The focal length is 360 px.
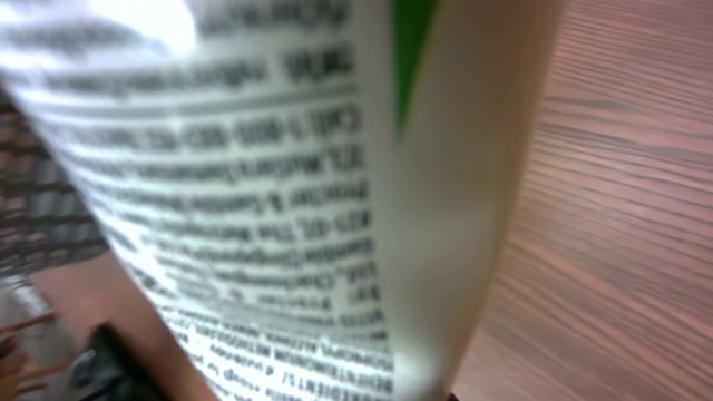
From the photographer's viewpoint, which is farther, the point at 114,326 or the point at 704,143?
the point at 114,326

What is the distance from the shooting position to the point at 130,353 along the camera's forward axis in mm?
479

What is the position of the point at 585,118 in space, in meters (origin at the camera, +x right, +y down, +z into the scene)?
(0.179, -0.062, 0.276)

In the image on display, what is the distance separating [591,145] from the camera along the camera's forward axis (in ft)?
0.90

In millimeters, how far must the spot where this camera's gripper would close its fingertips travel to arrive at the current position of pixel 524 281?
238

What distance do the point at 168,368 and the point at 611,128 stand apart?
0.54 m

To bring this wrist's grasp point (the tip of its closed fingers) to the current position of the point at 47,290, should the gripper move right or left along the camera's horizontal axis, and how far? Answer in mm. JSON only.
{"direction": "left", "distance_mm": 505}

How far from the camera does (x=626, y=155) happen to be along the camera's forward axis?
263mm

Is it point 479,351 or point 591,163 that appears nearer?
point 591,163

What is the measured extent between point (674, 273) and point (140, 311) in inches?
22.45

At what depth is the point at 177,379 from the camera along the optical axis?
0.45 m

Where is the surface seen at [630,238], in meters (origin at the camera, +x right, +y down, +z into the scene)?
(0.200, 0.029, 0.259)

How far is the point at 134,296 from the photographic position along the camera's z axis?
49.2 cm

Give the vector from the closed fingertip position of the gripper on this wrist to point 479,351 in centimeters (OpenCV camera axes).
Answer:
(10.5, 9.1, 20.3)

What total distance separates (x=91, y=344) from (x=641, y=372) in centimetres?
61.5

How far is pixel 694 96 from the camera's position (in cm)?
24.9

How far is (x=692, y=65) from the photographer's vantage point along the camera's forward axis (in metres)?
0.25

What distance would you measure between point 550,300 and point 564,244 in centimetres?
4.4

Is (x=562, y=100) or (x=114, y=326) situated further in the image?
(x=114, y=326)

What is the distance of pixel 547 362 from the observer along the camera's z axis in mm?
276

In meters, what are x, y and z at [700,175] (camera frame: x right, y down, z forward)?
(0.237, -0.016, 0.245)

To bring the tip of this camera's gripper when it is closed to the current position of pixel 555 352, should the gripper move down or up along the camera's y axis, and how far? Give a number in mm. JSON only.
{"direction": "down", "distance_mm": 83}

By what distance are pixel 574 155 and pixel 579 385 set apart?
6.82 inches

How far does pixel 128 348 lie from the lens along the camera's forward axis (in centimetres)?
48.6

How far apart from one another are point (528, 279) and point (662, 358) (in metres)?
0.10
